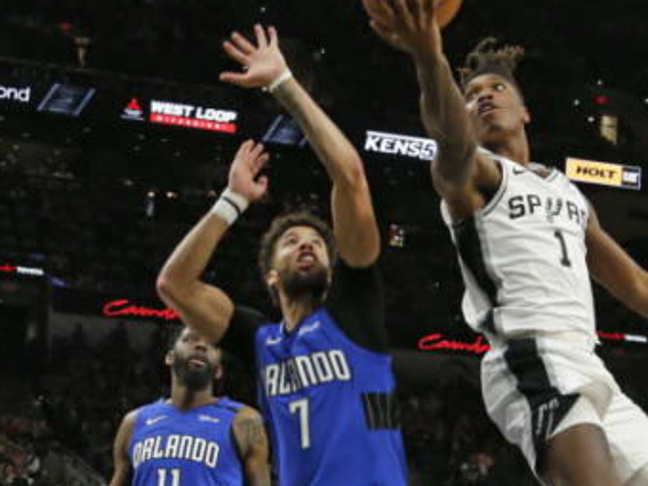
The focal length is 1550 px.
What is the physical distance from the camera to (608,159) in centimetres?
4346

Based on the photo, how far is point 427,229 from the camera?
151 ft

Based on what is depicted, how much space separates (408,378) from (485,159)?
35.2 metres

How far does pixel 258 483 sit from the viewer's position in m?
8.20

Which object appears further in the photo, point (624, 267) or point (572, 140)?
point (572, 140)

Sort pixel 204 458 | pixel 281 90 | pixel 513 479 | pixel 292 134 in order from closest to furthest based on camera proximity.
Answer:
pixel 281 90 → pixel 204 458 → pixel 513 479 → pixel 292 134

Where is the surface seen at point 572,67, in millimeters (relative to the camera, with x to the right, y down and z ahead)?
(7569, -5338, 46881)

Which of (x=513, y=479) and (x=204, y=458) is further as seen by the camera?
(x=513, y=479)

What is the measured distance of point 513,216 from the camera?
19.8ft

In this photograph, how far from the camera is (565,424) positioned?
5673 mm

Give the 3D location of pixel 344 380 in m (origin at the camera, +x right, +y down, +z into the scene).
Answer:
(0.08, 0.52, 5.87)

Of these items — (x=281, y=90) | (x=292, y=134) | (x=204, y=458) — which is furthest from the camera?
(x=292, y=134)

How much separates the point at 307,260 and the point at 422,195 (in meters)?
39.8

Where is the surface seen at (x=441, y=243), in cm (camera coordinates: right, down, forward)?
(344, 0, 4534)

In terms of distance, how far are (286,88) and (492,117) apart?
1.00m

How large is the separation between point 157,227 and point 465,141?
3460 cm

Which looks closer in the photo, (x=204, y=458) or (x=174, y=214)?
(x=204, y=458)

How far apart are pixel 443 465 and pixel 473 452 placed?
49.0 inches

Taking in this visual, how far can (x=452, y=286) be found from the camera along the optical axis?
4140 centimetres

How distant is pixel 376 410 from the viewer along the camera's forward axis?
585 centimetres

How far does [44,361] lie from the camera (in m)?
35.8

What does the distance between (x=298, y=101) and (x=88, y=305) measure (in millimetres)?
31832

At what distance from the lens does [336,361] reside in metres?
5.91
